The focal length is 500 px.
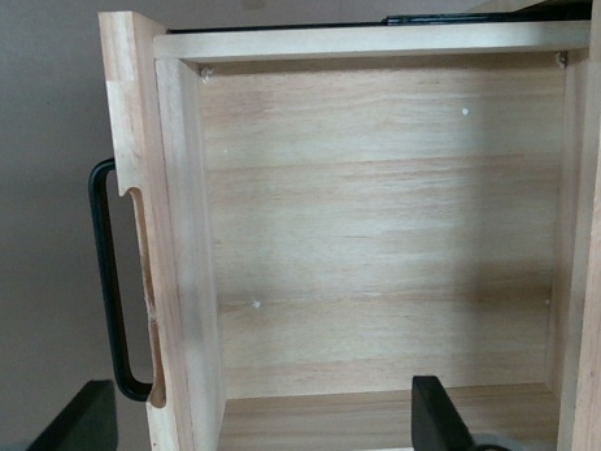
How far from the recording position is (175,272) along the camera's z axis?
0.960ft

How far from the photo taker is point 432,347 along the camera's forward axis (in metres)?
0.405

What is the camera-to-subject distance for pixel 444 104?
1.156 ft

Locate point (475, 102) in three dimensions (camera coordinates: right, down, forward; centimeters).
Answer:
(12.4, -8.7, 35.2)

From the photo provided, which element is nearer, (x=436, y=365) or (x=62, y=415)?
(x=62, y=415)

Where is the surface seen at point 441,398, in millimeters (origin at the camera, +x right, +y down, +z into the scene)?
(37, 45, 134)

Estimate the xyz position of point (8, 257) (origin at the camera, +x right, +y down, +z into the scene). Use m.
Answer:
(-0.346, 0.038, 0.594)

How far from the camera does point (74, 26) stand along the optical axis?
1.731 ft

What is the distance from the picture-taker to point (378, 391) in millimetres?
414

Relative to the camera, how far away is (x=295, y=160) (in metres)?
0.360

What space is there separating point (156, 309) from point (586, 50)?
1.025 feet

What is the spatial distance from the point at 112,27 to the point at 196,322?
7.02 inches

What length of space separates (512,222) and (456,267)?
5.3 cm

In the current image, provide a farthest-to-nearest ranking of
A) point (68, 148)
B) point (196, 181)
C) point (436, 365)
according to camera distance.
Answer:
point (68, 148)
point (436, 365)
point (196, 181)

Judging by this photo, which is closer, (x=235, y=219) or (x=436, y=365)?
(x=235, y=219)

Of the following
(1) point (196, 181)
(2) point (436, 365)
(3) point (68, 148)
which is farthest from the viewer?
(3) point (68, 148)

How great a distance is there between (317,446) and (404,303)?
0.398ft

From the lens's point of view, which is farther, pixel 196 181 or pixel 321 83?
pixel 321 83

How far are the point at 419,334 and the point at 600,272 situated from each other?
0.538 ft

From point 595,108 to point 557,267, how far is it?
169 millimetres

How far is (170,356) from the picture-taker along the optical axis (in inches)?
11.57

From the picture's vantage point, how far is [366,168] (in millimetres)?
363

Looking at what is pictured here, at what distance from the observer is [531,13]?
12.46 inches
